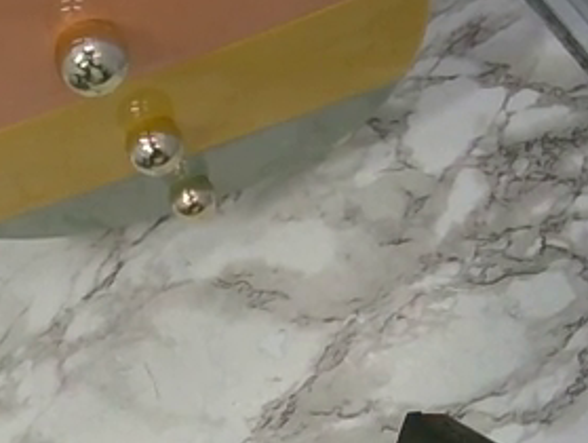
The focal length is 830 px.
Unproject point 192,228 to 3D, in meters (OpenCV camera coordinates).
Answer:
(-0.057, 0.004, 0.462)

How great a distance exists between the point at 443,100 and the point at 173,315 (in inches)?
7.29

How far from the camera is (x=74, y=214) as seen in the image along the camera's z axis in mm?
394

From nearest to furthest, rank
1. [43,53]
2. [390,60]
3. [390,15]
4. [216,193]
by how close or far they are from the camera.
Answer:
1. [43,53]
2. [390,15]
3. [390,60]
4. [216,193]

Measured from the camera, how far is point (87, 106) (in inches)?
11.67

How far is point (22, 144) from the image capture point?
1.002 feet

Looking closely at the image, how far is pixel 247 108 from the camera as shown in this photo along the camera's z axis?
341 millimetres

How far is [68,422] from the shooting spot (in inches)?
17.41

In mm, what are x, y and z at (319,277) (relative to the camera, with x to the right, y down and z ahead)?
(13, 31, 450)

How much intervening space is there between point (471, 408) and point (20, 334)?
0.25 m

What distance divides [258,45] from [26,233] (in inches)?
6.61

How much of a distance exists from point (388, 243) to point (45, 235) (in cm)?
17.9

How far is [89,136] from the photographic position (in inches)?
12.48

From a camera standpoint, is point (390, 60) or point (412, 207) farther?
point (412, 207)

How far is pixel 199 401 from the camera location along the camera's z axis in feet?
1.44

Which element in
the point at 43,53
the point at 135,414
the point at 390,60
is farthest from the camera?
the point at 135,414

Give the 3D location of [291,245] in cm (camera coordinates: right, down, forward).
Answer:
(-0.2, 1.4, 45.5)

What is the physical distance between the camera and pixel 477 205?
45.2cm

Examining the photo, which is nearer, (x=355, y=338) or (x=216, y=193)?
(x=216, y=193)

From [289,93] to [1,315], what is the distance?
22.7 centimetres

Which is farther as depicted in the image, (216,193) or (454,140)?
(454,140)

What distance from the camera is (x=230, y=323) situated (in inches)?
17.64

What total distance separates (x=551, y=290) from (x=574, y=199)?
48 millimetres
